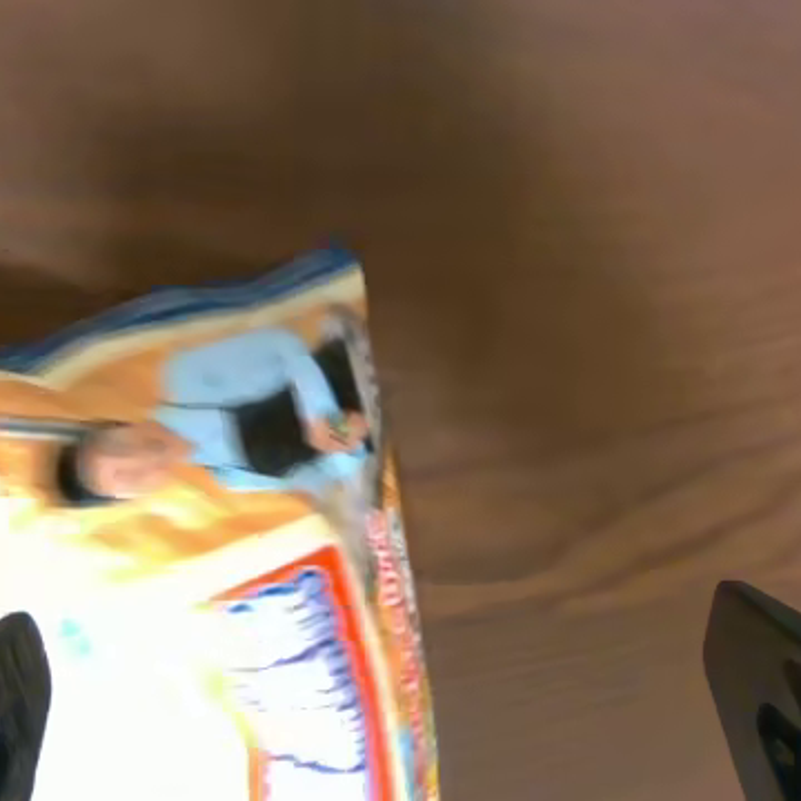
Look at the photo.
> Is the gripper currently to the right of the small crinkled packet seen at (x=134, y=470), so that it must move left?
yes
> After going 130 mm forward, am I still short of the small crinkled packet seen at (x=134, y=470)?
no
